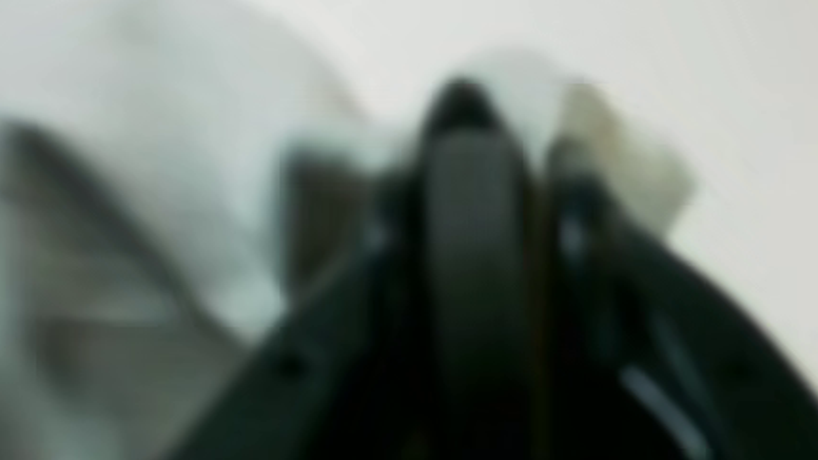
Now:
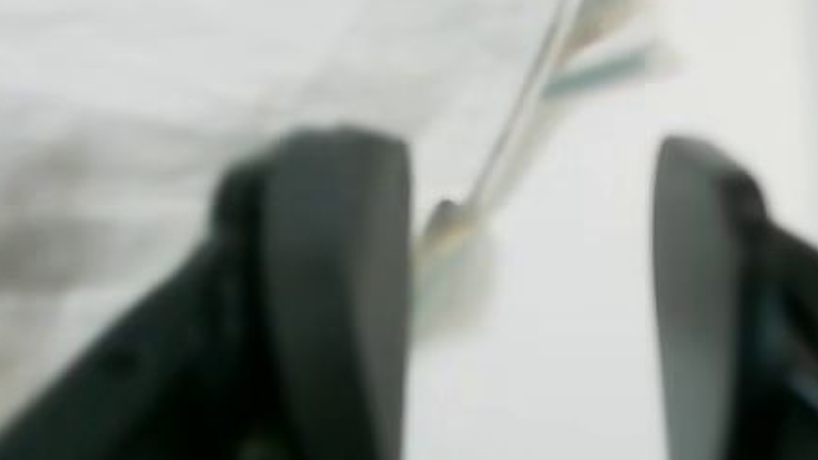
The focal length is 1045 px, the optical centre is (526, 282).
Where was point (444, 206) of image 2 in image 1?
out of view
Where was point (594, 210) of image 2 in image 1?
out of view
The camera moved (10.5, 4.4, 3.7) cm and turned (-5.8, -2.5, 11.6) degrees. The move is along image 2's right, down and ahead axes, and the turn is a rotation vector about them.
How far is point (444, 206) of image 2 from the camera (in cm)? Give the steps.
Match in image 1: out of view, so can't triangulate
Depth: about 27.5 cm
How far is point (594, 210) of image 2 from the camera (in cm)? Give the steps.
Match in image 1: out of view, so can't triangulate
Depth: about 27.8 cm
